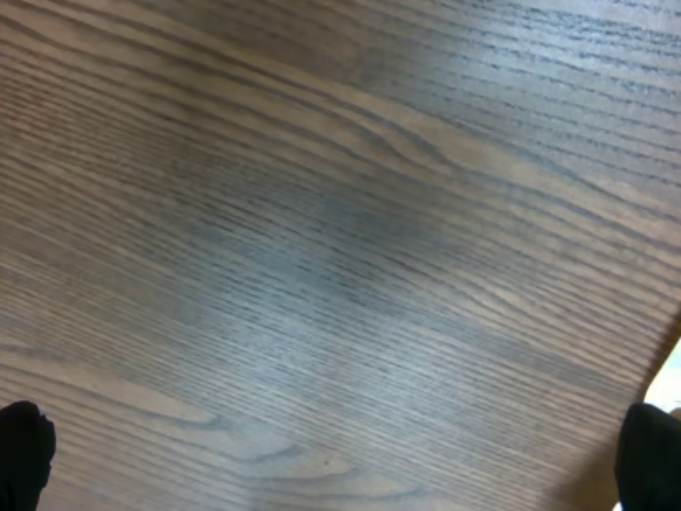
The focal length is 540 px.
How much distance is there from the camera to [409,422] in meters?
0.23

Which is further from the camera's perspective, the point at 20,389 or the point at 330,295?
the point at 20,389

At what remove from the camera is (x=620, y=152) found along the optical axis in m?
0.18

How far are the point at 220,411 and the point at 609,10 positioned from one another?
0.709 feet

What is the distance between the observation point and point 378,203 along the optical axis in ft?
0.65

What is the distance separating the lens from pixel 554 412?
0.22 m

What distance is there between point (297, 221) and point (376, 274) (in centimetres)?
3.7

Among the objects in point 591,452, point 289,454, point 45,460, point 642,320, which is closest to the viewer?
point 45,460

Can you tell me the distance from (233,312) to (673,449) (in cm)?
17.1

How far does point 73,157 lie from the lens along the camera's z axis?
0.20m

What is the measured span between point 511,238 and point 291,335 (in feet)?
0.32

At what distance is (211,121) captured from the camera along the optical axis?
7.58 inches

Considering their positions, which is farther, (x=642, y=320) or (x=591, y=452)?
(x=591, y=452)

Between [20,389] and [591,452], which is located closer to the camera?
[591,452]

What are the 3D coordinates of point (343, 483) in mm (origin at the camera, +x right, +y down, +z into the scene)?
(1, 107, 252)

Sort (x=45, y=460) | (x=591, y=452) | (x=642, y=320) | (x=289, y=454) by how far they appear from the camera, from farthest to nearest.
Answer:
1. (x=289, y=454)
2. (x=591, y=452)
3. (x=642, y=320)
4. (x=45, y=460)

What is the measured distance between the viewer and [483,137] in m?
0.18

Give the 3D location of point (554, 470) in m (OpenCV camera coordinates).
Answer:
(0.093, 0.093, 0.235)

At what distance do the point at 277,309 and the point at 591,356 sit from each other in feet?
0.41

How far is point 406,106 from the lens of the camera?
18.3 cm

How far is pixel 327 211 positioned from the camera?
201 mm

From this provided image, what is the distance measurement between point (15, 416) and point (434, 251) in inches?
5.89

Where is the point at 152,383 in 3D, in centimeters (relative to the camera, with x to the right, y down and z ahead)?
(-8.5, 5.8, 24.2)
